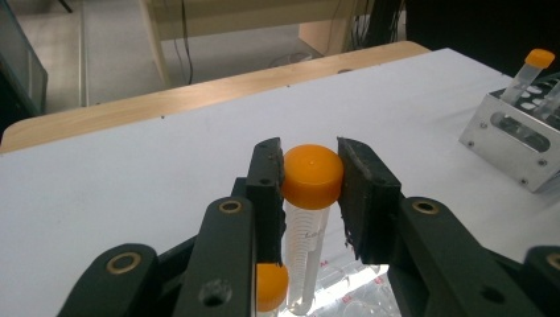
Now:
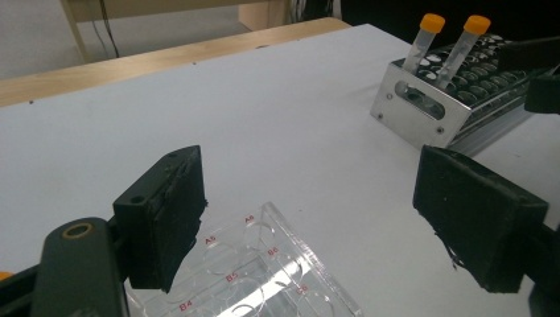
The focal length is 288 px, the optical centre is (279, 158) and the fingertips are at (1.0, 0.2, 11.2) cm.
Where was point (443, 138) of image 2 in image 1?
[545, 170]
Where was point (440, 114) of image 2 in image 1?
[541, 146]
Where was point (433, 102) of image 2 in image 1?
[533, 134]
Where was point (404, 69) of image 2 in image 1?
[503, 100]
